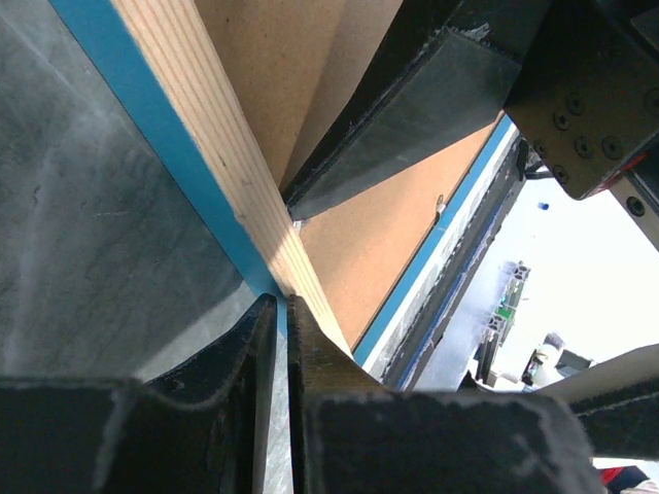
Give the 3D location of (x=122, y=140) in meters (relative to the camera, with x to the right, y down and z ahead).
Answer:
(-0.047, -0.024, 0.097)

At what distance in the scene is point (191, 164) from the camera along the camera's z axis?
0.325 ft

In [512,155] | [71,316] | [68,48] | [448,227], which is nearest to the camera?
[68,48]

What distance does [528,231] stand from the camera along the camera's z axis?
82.3 cm

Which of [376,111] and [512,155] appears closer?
[376,111]

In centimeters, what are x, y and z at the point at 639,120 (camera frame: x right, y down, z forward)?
(7.0, -2.9, 10.5)

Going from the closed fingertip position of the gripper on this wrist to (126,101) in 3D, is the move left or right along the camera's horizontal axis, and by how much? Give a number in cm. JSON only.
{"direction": "left", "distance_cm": 2.6}

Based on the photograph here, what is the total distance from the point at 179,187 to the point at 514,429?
10.2 cm

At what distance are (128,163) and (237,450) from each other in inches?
2.73

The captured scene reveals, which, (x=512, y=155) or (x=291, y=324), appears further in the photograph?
(x=512, y=155)

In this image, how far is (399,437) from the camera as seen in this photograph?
0.03 meters

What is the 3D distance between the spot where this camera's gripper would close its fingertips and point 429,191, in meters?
0.14

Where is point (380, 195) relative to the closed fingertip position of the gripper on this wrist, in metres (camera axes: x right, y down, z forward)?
(0.039, -0.042, 0.053)

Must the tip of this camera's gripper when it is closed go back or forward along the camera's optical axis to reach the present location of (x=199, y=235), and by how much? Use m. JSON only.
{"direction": "back", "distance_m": 0.020}

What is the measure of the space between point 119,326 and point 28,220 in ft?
0.13

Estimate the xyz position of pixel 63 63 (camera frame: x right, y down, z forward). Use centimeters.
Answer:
(-5.1, -3.5, 8.1)

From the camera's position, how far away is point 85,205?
0.10m

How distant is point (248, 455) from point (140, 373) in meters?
0.07

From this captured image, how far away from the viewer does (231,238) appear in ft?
0.41

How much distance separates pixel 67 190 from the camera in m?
0.09

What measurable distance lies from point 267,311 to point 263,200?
0.103 ft

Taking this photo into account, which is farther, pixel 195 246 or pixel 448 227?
pixel 448 227

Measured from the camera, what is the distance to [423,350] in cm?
42.6

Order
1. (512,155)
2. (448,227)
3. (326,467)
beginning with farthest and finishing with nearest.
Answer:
(512,155), (448,227), (326,467)

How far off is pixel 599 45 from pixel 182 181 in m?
0.10

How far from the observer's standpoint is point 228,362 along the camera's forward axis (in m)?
0.09

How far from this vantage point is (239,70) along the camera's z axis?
0.11m
